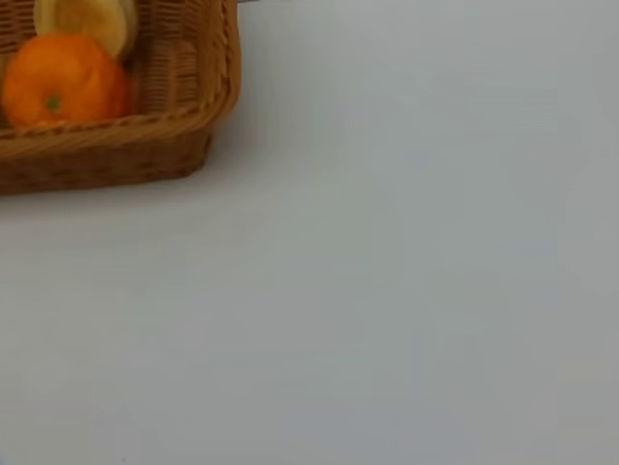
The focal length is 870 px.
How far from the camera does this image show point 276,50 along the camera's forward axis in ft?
2.016

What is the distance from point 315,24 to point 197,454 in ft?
1.126

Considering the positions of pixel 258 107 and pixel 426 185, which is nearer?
pixel 426 185

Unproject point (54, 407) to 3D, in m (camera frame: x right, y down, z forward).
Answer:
(-0.125, 0.086, 0.429)

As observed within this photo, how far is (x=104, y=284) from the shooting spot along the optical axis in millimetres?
480

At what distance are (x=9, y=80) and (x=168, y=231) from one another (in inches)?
4.88

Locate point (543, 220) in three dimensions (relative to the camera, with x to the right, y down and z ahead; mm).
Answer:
(129, -6, 490)

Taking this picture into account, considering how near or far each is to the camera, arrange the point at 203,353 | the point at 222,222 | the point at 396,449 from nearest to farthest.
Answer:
the point at 396,449 → the point at 203,353 → the point at 222,222

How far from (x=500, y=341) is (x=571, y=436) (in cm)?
5.7

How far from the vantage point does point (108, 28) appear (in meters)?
0.545

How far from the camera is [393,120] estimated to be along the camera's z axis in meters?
0.556

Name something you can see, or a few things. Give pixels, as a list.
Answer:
- tan basket (206,88)

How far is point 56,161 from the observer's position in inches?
19.41

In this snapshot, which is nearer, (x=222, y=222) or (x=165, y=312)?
(x=165, y=312)

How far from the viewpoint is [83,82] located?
0.487 meters

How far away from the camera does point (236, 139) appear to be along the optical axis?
0.555 meters

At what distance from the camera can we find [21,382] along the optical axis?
1.445ft

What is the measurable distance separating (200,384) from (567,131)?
0.270 m
